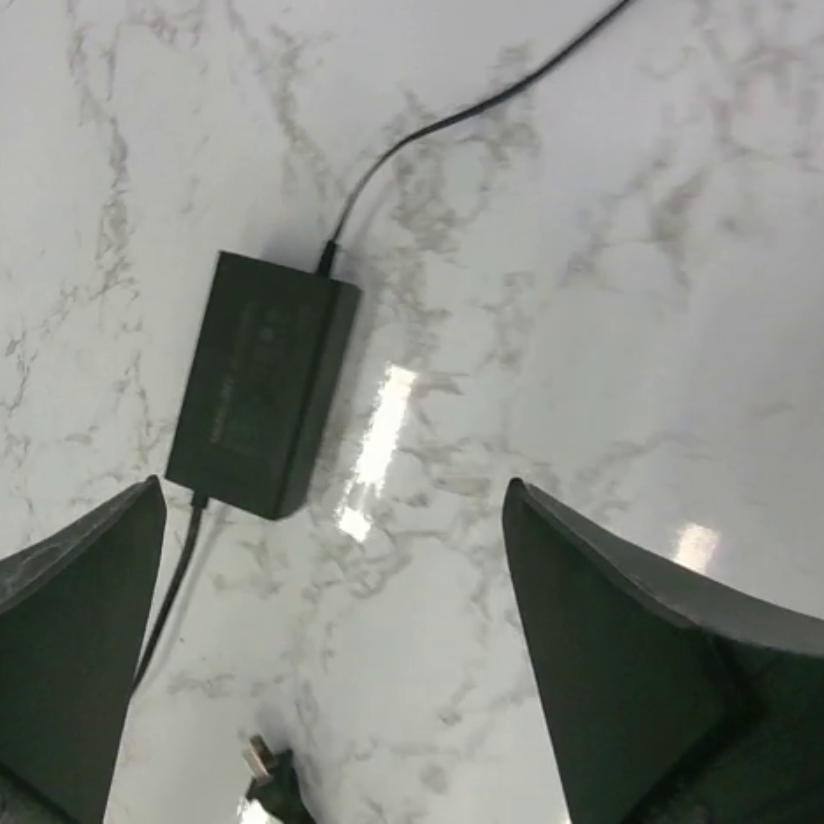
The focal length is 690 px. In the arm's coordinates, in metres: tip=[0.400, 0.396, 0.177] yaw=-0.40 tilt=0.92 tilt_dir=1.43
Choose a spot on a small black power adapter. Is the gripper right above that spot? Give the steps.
Small black power adapter: at (278, 322)
Where the gripper would land: (451, 453)
Error right in the image ≈ -0.064 m
Error up in the image ≈ 0.057 m
Image right, in the arm's axes = (cos(yaw), sin(yaw)) = (cos(-0.40), sin(-0.40)) = (0.921, -0.389)
Image up, in the arm's axes = (-sin(yaw), cos(yaw)) = (0.389, 0.921)
Move = error right × image right + error up × image up = -0.064 × (0.921, -0.389) + 0.057 × (0.389, 0.921) = (-0.037, 0.077) m
Goal = tip + move = (0.400, 0.396) + (-0.037, 0.077) = (0.363, 0.473) m
Length of the move = √((-0.037)² + 0.077²) = 0.085 m
Lined up (within 0.02 m)? 0.085 ≥ 0.02, so no
